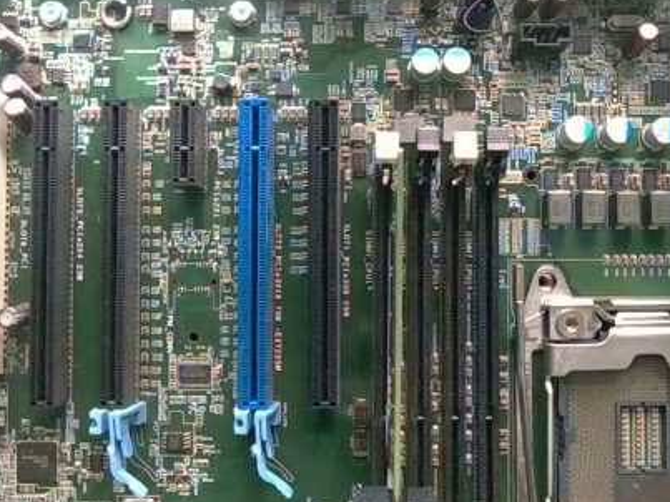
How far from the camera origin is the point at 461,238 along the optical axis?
0.643 feet

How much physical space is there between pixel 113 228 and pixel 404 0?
0.369 feet

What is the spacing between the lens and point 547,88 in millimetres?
200

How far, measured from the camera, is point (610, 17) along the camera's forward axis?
0.656ft

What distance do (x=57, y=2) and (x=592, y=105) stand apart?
6.63 inches

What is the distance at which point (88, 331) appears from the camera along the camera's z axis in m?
0.201

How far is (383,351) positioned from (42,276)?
0.335 feet

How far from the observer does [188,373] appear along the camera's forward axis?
199mm

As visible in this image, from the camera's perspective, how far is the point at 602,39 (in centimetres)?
20.0

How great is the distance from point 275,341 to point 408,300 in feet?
0.138

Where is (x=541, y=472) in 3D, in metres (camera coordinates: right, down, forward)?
(0.062, 0.067, 0.192)

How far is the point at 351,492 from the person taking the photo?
196 millimetres

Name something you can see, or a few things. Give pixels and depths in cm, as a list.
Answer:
- CPU socket [644,424]: 19.1 cm

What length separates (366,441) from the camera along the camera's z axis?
197 mm

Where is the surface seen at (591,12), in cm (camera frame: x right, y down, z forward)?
(8.0, -7.4, 20.1)
